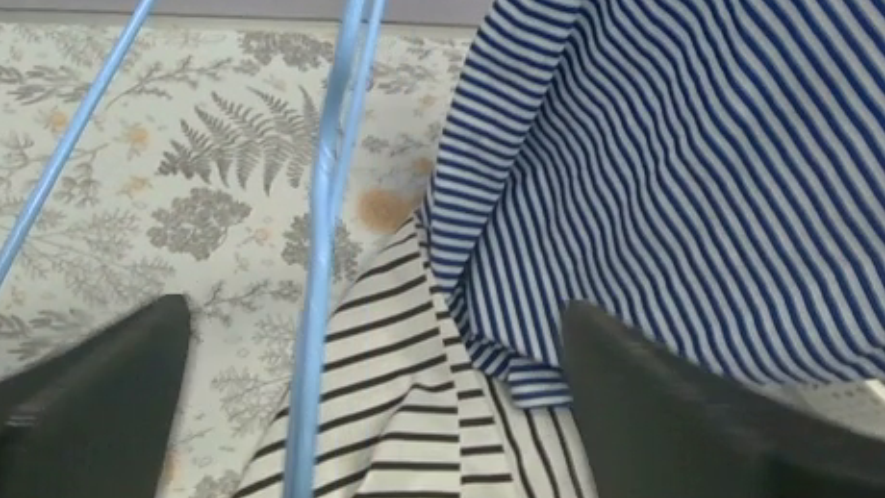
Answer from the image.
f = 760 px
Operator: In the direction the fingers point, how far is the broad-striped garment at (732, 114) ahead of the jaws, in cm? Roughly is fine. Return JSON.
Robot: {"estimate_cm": 23}
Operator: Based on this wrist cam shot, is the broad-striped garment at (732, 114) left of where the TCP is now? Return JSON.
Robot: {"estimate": false}
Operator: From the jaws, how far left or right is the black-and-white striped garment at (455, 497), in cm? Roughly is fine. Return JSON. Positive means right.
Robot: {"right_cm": 5}
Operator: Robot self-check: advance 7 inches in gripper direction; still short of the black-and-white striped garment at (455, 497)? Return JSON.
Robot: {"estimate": false}
